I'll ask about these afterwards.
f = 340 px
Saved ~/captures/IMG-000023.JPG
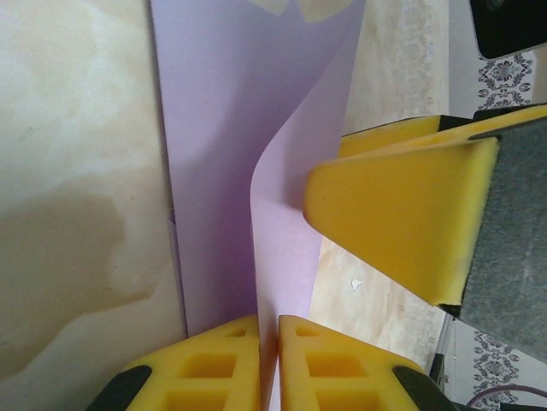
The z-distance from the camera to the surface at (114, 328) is 0.069m.
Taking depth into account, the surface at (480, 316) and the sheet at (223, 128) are 0.074m apart.
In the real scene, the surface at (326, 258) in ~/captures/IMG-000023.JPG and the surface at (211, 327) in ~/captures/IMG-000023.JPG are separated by 0.078m, point to point.
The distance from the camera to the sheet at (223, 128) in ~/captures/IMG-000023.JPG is 0.092m.
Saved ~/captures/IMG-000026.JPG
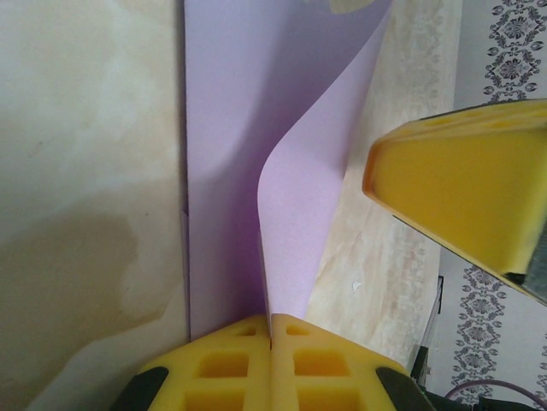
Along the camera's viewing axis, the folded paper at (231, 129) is 0.082m out.
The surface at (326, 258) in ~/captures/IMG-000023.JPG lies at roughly 0.155m from the camera.
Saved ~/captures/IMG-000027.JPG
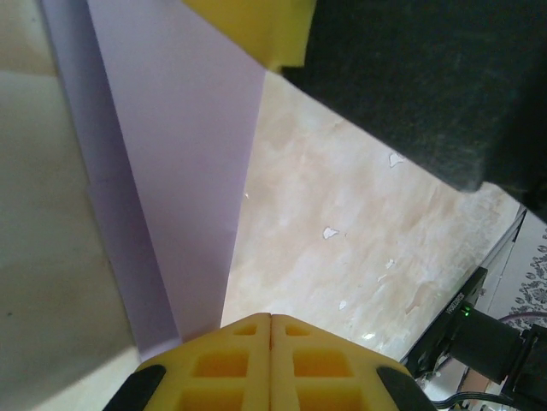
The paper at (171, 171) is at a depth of 0.080m.
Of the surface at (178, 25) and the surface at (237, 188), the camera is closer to the surface at (178, 25).
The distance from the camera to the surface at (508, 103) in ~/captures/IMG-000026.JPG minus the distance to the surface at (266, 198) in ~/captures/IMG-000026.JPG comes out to 0.021m.
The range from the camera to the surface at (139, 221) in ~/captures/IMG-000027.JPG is 0.079m.
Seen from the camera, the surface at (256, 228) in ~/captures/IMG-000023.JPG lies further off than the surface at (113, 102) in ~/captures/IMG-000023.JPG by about 0.028m.
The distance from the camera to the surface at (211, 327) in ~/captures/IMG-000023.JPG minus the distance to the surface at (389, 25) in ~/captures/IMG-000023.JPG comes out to -0.143m.
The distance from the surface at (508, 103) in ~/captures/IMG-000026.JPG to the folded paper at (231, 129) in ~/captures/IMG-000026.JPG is 0.102m.
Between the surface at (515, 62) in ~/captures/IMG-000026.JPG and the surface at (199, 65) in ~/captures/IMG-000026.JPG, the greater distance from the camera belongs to the surface at (515, 62) in ~/captures/IMG-000026.JPG.
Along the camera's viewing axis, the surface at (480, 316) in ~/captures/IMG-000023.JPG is 0.067m out.
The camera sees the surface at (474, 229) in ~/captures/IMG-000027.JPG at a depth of 0.337m.
